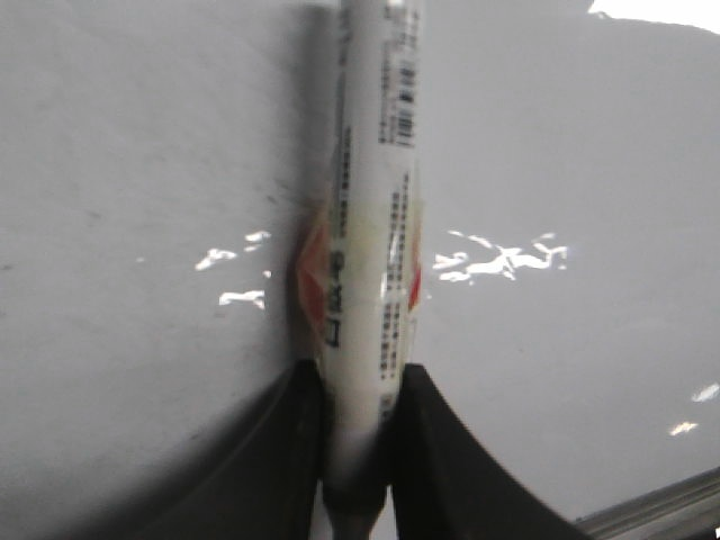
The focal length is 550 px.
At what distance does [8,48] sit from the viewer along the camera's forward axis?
0.094 metres

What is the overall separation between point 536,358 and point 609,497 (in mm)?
54

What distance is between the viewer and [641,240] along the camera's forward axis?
0.164 meters

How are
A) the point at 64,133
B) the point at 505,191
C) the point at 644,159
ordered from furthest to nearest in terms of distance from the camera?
the point at 644,159, the point at 505,191, the point at 64,133

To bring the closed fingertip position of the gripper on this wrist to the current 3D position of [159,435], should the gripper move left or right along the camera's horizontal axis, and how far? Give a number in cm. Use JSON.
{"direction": "left", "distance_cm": 3.9}

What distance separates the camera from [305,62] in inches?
4.52

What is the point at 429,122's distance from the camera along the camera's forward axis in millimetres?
130

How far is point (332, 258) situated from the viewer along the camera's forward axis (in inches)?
3.66

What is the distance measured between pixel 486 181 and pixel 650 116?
0.199 ft

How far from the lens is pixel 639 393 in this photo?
0.169 meters

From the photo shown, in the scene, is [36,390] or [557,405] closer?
[36,390]

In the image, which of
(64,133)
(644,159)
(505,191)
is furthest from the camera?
(644,159)

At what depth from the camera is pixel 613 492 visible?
0.549ft

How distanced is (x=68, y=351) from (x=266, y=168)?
1.99 inches

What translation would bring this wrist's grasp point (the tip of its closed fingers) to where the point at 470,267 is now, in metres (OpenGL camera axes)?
(0.028, 0.028, -0.022)

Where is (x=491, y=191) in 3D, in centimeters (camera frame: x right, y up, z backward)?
(3.3, 1.4, -14.0)

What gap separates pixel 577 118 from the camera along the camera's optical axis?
0.490 ft

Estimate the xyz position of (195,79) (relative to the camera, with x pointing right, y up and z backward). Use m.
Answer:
(-0.032, 0.032, -0.107)

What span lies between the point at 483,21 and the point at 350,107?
0.204 ft

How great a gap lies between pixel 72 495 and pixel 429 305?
83 millimetres

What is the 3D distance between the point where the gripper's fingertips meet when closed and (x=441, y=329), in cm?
3.2

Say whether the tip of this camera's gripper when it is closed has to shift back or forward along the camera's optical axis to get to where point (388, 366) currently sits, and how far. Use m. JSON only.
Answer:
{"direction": "back", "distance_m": 0.023}

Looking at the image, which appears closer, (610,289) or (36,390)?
(36,390)

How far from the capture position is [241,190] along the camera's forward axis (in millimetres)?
113

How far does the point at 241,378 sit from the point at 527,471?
0.086m

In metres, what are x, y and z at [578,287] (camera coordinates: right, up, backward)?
(0.061, -0.011, -0.155)
